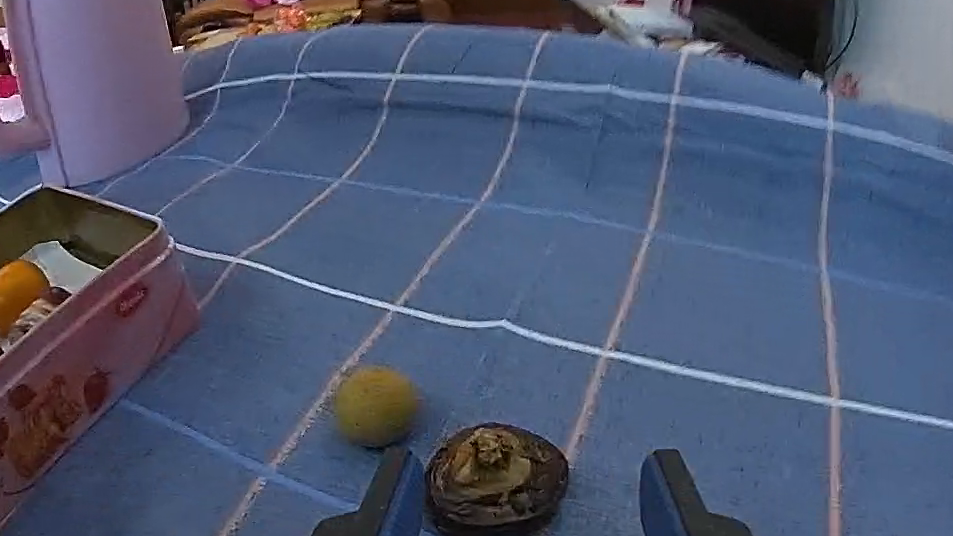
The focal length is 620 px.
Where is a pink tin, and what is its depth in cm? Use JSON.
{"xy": [28, 427], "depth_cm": 16.6}
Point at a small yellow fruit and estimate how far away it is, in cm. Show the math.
Location: (372, 404)
Endpoints: (333, 407), (417, 407)
Apparent size = 417 − 333 = 84 px
Physical size ≈ 2.7 cm
Distance = focal length × physical size / apparent size = 620 × 2.7 / 84 = 19.9 cm
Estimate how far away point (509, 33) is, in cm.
37.3
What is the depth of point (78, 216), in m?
0.267
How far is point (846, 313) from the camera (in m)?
0.249
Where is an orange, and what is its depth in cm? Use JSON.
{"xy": [17, 282], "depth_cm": 22.2}
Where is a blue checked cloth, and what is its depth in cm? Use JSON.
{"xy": [878, 318], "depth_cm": 24.6}
